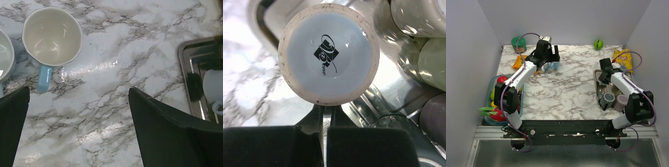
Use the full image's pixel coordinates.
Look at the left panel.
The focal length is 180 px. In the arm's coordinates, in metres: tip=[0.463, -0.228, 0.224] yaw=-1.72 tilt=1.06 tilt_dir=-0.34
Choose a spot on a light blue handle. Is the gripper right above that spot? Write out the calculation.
Light blue handle: pixel (44, 79)
Spot straight below the gripper: (49, 94)
Gap right in the picture ≈ -0.020 m
Gap up in the picture ≈ 0.019 m
Picture right, in the arm's axes = (cos(yaw), sin(yaw)) = (cos(-1.72), sin(-1.72)) = (-0.149, -0.989)
Picture up, in the arm's axes = (-sin(yaw), cos(yaw)) = (0.989, -0.149)
Move = gap right × picture right + gap up × picture up = -0.020 × (-0.149, -0.989) + 0.019 × (0.989, -0.149) = (0.022, 0.017) m
New position = tip + move = (0.463, -0.228) + (0.022, 0.017) = (0.485, -0.211) m
Length of the move = √(0.022² + 0.017²) = 0.028 m
Lined up (within 0.02 m)? 0.028 ≥ 0.02, so no
